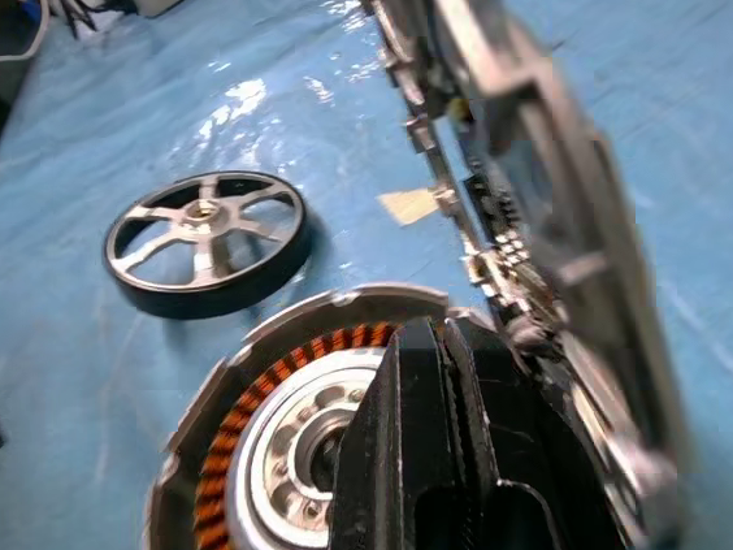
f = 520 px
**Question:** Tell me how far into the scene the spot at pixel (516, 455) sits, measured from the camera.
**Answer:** 6.0 centimetres

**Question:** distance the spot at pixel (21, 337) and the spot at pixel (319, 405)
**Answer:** 21.3 centimetres

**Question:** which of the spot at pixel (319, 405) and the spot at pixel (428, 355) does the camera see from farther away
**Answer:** The spot at pixel (319, 405)

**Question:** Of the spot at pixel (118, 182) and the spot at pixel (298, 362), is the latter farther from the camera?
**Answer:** No

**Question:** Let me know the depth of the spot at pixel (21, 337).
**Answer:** 26.5 centimetres

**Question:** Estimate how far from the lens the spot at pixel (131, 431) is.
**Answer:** 19.1 centimetres

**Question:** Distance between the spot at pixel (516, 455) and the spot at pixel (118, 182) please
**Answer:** 36.1 centimetres

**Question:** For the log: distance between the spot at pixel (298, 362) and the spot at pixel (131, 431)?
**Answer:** 8.9 centimetres

